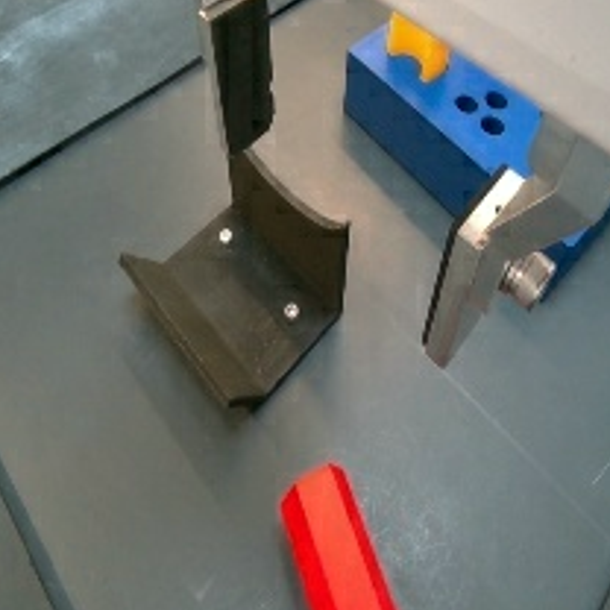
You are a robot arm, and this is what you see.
**Which of the fixture at 241,291 and the spot at pixel 65,30 is the camera farther from?**
the spot at pixel 65,30

**Check if the spot at pixel 104,541 is closer to camera than the spot at pixel 16,332.**
yes

**Distance between the spot at pixel 45,324 and the fixture at 241,291 please
Use mm.**
146 millimetres

**distance camera the spot at pixel 153,432
Use mm.**
302 millimetres

**What distance is the spot at pixel 239,312 from the camera at in mm?**
336 millimetres

**Next: the spot at pixel 221,112 or the spot at pixel 45,324, which is closer to the camera?**
the spot at pixel 221,112

**how far is it the spot at pixel 153,432 to the spot at pixel 221,112
Use mm.**
192 millimetres

